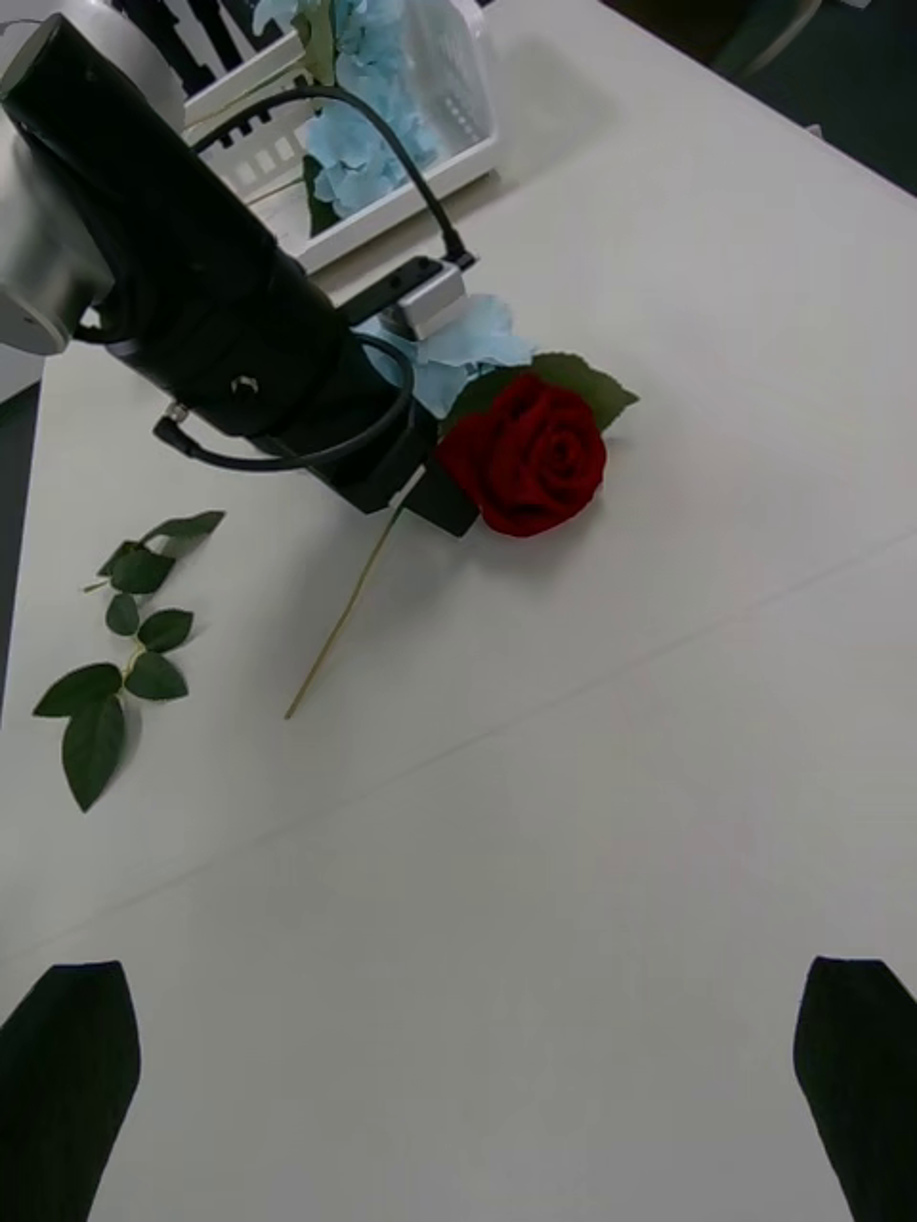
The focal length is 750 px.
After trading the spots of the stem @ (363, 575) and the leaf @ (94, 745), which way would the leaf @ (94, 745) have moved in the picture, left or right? Right.
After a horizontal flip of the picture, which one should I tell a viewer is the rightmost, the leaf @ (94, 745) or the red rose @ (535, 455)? The leaf.
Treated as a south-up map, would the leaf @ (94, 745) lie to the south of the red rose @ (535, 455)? No.
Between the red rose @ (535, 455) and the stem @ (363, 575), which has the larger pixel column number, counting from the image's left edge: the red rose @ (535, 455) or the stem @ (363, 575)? The red rose.
